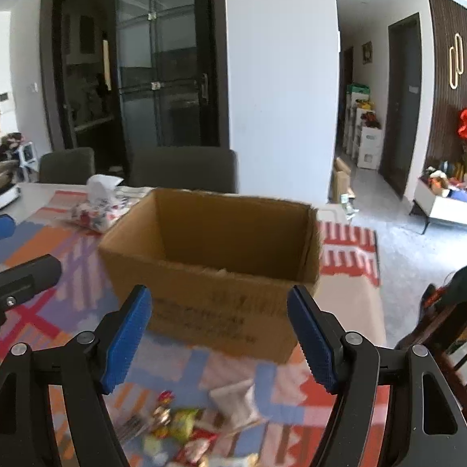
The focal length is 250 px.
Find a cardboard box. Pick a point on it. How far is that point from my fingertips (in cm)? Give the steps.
Where the fingertips would meet: at (221, 289), depth ~ 12.9 cm
Cardboard box: at (218, 262), depth ~ 39.8 cm
Forward = object depth - fingertip depth = 39.8 - 12.9 = 26.9 cm
Right of the fingertips ~ -0.1 cm
Down from the fingertips ~ 3.1 cm
Total distance = sqrt(forward**2 + right**2 + down**2) = sqrt(26.9**2 + (-0.1)**2 + 3.1**2) = 27.1 cm
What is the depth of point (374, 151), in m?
2.868
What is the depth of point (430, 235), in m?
1.618
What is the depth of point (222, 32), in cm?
105.0
